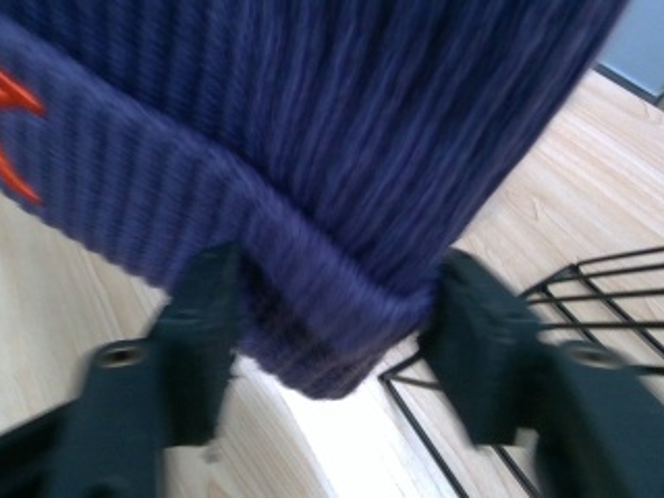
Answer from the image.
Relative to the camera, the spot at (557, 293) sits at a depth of 31.0 centimetres.
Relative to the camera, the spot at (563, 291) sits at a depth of 31.1 centimetres.
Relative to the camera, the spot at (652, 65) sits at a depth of 124.4 centimetres.
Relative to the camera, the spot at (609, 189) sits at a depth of 36.6 centimetres.
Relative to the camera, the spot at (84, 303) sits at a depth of 28.6 centimetres.
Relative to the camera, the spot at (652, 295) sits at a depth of 29.5 centimetres.
